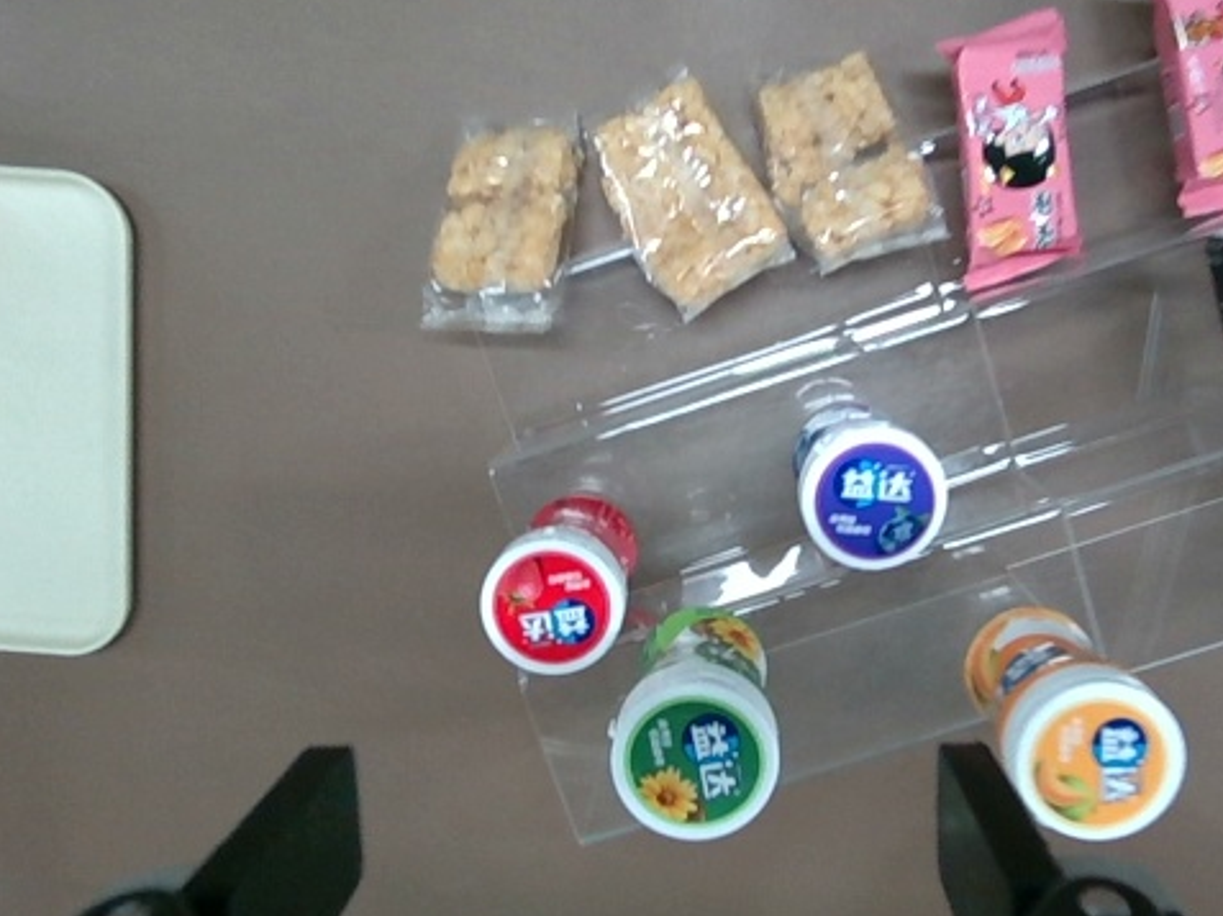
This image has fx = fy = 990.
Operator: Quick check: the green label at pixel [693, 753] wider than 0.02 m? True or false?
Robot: True.
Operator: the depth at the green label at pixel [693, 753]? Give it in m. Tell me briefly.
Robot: 0.316 m.
